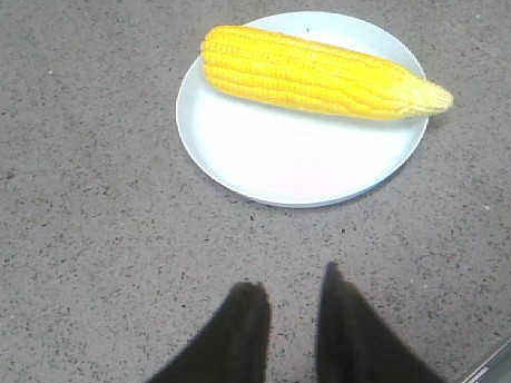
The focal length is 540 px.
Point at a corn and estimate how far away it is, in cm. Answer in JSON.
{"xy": [253, 64], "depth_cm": 38.1}
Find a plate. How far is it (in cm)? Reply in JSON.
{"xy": [287, 158], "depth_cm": 38.5}
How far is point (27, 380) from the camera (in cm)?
31.6
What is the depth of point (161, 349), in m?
0.321
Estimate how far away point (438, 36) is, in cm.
44.9
